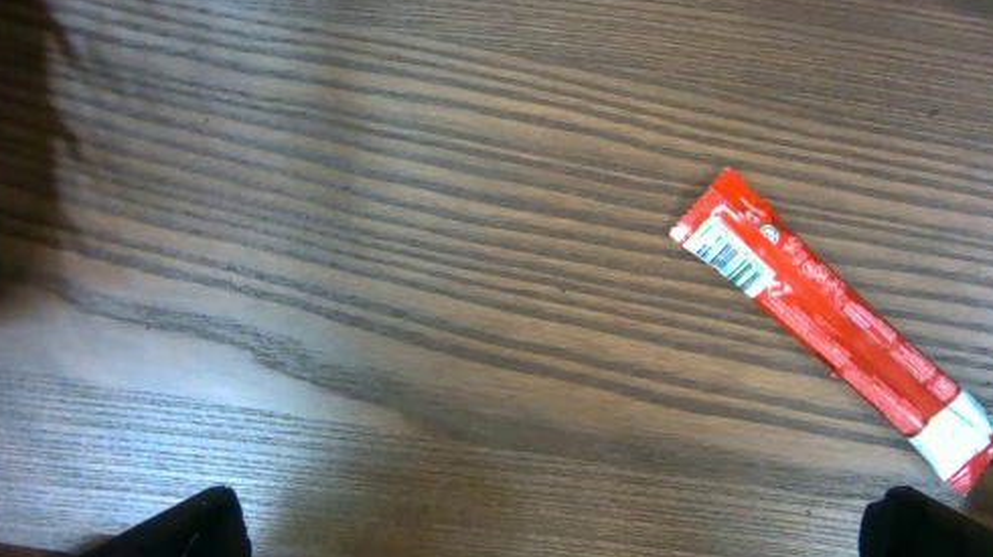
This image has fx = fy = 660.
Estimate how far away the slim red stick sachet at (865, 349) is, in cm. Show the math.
Actual size ≈ 14.8 cm
Edge pixels: (699, 201), (990, 460)
Apparent size = √((990 - 699)² + (460 - 201)²) = 390 px
Distance from the camera = focal length × actual size / apparent size = 660 × 14.8 / 390 = 25.0 cm
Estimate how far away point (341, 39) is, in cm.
24.2
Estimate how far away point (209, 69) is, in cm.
24.3
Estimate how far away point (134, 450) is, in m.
0.263
